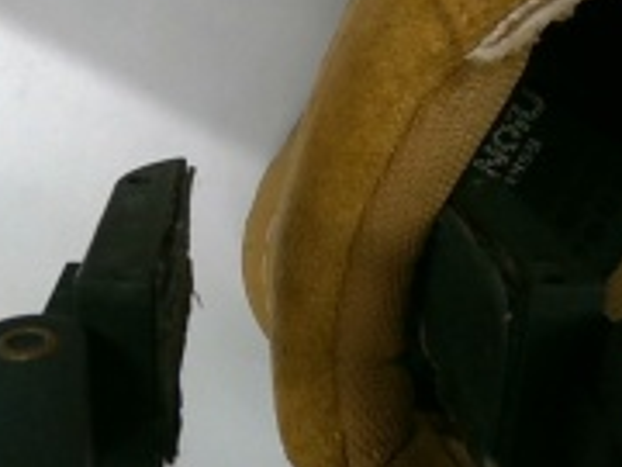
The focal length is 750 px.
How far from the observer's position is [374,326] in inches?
3.72

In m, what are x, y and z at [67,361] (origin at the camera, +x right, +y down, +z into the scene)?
(-0.023, 0.012, 0.070)

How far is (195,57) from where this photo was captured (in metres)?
0.221

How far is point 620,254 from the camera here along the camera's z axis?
18.9 cm

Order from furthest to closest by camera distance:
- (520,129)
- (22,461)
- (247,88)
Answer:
1. (247,88)
2. (520,129)
3. (22,461)

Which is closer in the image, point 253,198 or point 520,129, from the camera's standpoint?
point 520,129

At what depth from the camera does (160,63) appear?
0.222 meters

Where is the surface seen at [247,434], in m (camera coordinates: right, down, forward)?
(-0.022, 0.067, 0.257)

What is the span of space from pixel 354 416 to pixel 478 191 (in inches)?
1.29

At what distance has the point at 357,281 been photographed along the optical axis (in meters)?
0.094

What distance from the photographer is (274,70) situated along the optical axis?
0.732 ft

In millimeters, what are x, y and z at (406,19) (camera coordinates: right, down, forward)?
(11, -25, 86)

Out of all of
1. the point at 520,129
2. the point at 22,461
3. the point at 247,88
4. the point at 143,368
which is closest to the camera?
the point at 22,461

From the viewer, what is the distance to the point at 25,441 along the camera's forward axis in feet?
0.196

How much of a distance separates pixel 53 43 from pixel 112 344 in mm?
168

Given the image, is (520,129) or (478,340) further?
(520,129)

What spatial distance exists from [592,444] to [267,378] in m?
0.183

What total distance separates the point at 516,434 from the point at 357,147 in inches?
1.39

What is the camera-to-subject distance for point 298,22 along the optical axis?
0.219 metres

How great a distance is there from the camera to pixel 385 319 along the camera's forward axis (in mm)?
86

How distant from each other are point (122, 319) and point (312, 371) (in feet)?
0.099

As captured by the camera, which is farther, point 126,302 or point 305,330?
point 305,330
